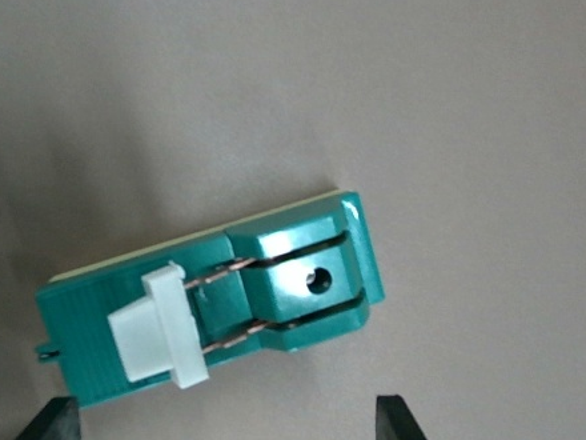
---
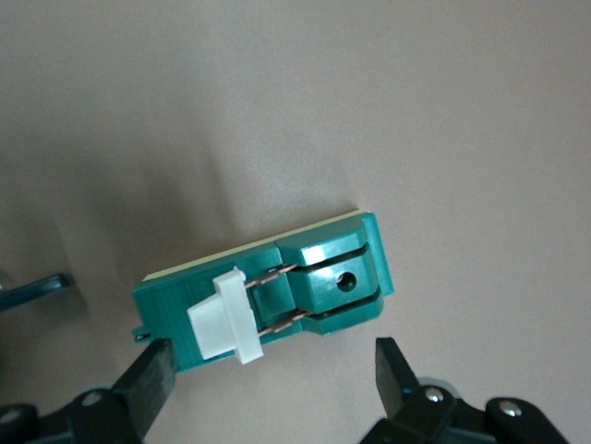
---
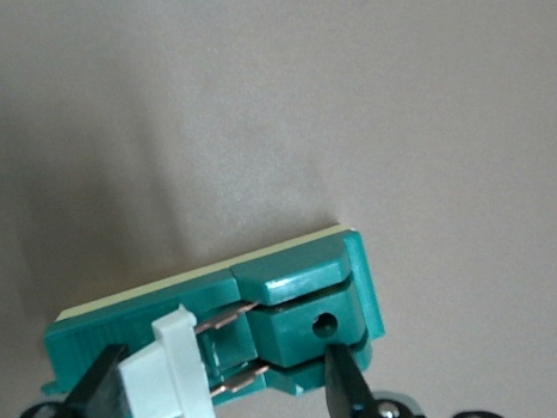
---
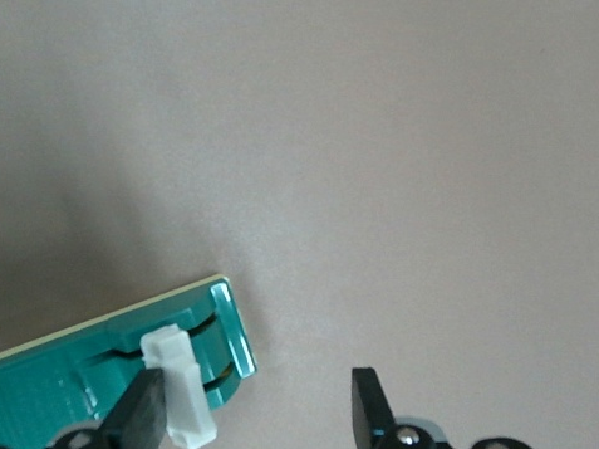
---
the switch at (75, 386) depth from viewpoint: 7.2 in
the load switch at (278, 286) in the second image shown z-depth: 6.4 in
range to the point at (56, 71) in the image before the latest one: 6.7 in
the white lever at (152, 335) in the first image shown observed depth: 6.2 in
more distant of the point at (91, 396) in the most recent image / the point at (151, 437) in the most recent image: the point at (91, 396) in the most recent image
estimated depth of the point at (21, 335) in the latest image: 8.1 in
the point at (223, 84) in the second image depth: 7.2 in
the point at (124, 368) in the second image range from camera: 7.2 in
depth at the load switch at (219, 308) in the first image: 6.9 in
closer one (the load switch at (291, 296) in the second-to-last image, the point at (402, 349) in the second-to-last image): the load switch at (291, 296) in the second-to-last image
